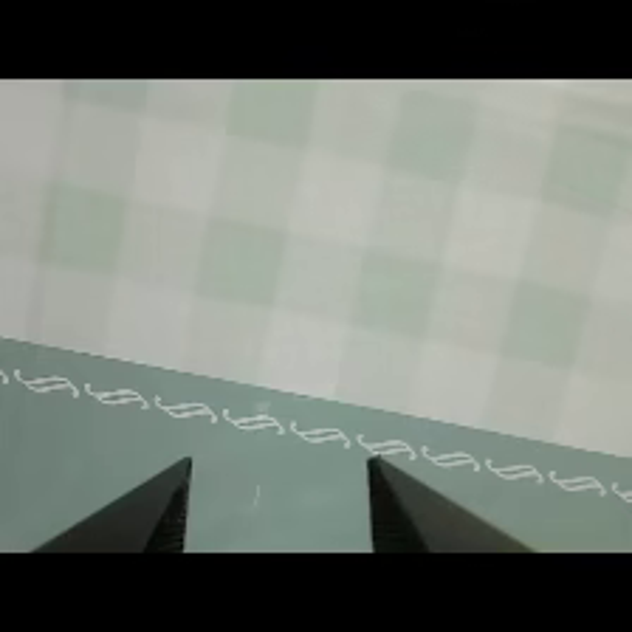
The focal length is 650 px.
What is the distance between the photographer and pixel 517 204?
12.74 inches

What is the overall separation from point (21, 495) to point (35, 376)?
62 mm

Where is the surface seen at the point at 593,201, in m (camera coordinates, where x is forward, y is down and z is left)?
(0.324, -0.075, -0.160)

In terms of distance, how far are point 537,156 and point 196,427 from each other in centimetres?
21.8

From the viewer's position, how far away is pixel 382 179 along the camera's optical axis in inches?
12.58

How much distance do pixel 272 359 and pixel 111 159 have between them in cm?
12.6

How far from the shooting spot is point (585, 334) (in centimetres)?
33.3

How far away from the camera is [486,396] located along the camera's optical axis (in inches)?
13.30

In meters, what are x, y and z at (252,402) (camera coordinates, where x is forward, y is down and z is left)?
(0.332, 0.026, 0.011)

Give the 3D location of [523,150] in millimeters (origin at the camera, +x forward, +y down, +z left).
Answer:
(320, -99, -123)

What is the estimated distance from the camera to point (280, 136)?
315mm

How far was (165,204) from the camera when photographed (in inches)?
12.48

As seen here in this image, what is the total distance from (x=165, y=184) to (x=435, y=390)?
17.2 centimetres

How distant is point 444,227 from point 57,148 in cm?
19.3

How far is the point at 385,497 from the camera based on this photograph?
176mm

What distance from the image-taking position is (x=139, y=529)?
14.3cm

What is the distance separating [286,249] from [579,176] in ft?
0.492

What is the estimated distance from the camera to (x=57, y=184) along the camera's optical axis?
1.029 feet
